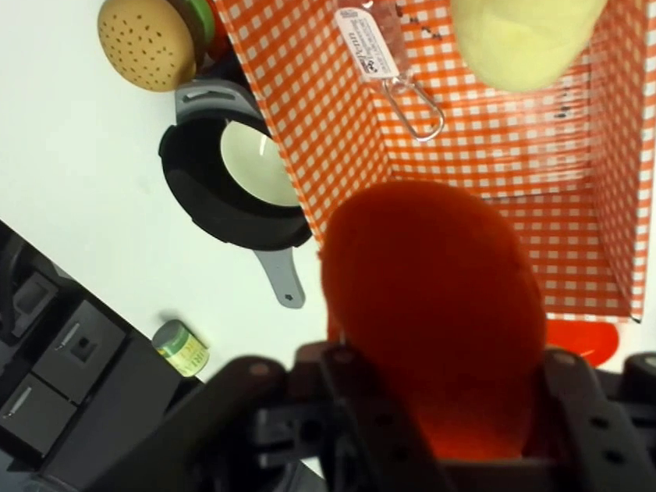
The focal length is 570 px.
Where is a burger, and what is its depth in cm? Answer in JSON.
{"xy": [147, 37], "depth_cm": 34.5}
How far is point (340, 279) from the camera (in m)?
0.141
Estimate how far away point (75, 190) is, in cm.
59.9
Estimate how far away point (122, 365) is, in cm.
262.6
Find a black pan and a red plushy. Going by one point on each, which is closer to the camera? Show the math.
Black pan: at (218, 202), depth ≈ 42.4 cm
Red plushy: at (432, 304), depth ≈ 12.9 cm
Compare the depths: 12.9 < 42.4
Closer to the camera: red plushy
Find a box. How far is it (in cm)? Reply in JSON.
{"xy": [565, 257], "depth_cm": 35.9}
